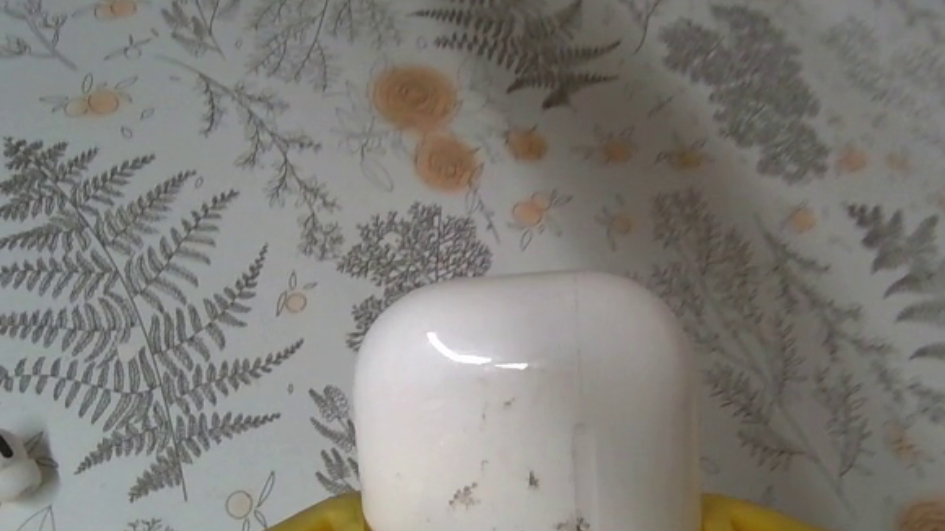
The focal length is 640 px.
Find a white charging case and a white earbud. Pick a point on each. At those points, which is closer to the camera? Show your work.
White charging case: pixel (527, 403), depth ≈ 7.3 cm
White earbud: pixel (20, 473), depth ≈ 19.0 cm
Compare the depths: 7.3 < 19.0
Closer: white charging case
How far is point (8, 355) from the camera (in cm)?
21.1
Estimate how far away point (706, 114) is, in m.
0.329
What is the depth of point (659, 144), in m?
0.312
